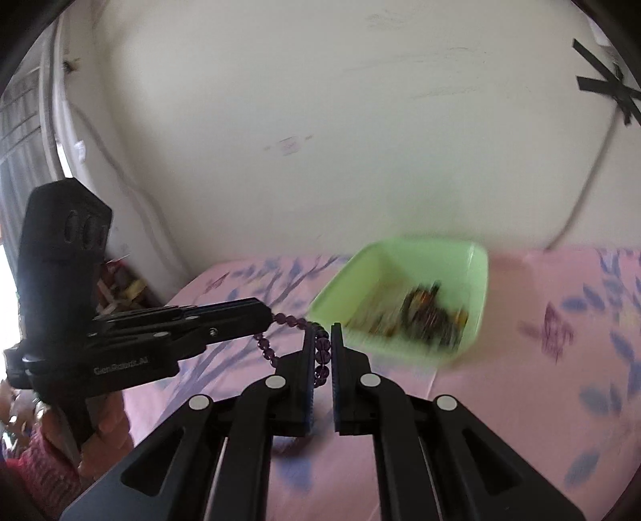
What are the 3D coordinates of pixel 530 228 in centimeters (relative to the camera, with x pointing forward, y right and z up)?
(23.3, 27.4, 5.9)

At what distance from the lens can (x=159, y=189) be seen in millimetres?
541

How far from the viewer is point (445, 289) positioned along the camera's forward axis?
280 mm

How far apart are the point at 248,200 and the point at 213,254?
0.248 meters

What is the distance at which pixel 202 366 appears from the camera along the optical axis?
1.039 ft

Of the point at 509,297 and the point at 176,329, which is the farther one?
the point at 509,297

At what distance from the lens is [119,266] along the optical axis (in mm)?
589

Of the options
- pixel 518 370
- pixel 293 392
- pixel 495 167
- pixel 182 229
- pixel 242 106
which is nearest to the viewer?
pixel 293 392

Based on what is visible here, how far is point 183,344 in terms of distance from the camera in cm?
9.6

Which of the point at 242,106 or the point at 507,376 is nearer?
the point at 507,376

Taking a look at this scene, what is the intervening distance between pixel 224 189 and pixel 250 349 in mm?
313

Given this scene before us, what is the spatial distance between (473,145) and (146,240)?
32.25 inches

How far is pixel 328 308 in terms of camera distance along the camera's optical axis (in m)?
0.277

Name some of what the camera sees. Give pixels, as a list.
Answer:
- purple bracelet (323, 349)
- tray (477, 281)

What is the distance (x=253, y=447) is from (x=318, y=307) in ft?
0.710

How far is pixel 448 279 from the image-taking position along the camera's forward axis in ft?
0.947

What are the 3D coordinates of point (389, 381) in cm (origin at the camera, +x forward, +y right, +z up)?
(7.7, 2.3, -3.7)

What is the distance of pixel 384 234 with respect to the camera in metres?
0.358
